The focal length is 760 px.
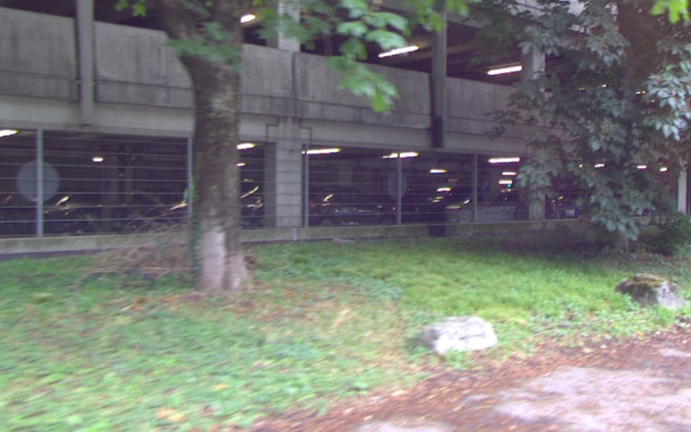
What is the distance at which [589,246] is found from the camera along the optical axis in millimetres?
13306

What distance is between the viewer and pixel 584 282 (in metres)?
9.71

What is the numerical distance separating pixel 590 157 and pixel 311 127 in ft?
18.5

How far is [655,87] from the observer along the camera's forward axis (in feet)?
31.3

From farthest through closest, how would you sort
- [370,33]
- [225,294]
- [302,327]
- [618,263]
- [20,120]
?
[618,263], [20,120], [225,294], [302,327], [370,33]

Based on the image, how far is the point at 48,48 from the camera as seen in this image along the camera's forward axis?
10984 mm

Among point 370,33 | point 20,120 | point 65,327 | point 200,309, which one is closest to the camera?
point 370,33

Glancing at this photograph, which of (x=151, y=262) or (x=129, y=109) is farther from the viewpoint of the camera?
(x=129, y=109)

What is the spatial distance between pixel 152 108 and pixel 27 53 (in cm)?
215

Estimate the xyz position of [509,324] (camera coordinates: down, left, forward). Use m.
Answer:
(1.02, -1.59, 7.39)

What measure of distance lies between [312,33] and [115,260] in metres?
5.39

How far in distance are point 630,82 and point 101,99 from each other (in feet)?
25.5

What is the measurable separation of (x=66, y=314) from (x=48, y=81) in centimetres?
548

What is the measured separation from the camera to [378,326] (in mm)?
7012

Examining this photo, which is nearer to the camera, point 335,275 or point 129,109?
point 335,275

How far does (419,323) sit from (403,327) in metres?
0.23

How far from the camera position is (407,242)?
44.8ft

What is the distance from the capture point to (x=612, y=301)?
8816mm

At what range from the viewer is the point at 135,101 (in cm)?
1184

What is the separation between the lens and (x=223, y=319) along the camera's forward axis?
6.75 metres

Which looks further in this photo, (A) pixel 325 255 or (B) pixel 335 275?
(A) pixel 325 255

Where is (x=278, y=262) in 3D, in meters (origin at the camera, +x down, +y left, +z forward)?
(0.54, 0.82, 9.16)

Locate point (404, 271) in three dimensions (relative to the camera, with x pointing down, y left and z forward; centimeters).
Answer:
(66, -73, 946)
